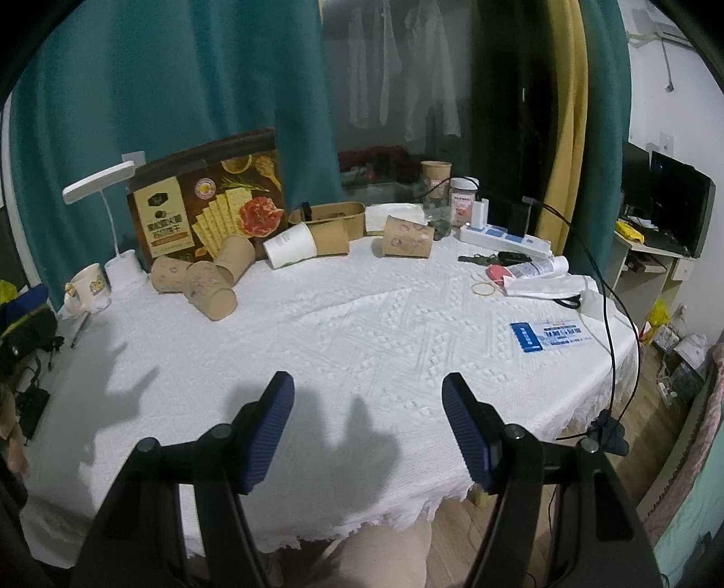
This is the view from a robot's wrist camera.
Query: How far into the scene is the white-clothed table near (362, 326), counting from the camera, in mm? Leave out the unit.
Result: 354
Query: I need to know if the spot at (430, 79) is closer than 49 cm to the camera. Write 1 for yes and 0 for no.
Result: 0
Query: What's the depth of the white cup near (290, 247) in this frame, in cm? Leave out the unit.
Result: 47.7
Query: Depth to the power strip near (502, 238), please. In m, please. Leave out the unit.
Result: 0.491
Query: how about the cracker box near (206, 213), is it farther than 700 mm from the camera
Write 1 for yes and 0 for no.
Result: 0
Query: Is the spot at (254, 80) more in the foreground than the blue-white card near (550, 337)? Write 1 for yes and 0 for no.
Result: 0
